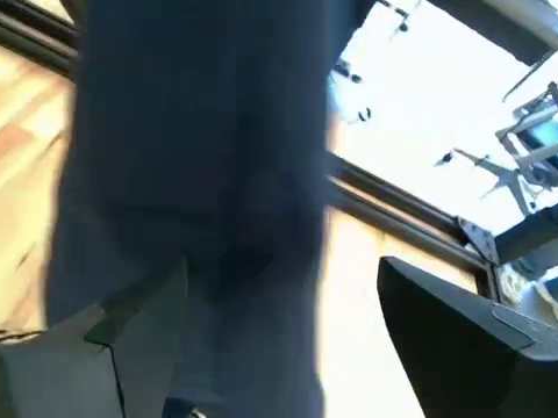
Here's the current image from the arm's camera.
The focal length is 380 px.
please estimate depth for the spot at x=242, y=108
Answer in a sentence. The depth of the spot at x=242, y=108 is 10.7 centimeters.
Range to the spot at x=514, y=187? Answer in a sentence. The spot at x=514, y=187 is at a depth of 210.5 centimeters.
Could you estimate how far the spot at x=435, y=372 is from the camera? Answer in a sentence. By my estimate, the spot at x=435, y=372 is 8.1 centimeters from the camera.
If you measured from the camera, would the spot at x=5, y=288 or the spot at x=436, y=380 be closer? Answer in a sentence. Out of the spot at x=5, y=288 and the spot at x=436, y=380, closest to the camera is the spot at x=436, y=380.
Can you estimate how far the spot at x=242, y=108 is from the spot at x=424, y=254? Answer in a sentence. A straight line from the spot at x=424, y=254 to the spot at x=242, y=108 would be 44.8 centimeters long.
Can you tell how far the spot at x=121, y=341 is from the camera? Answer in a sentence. The camera's distance to the spot at x=121, y=341 comes out to 6.2 centimeters.
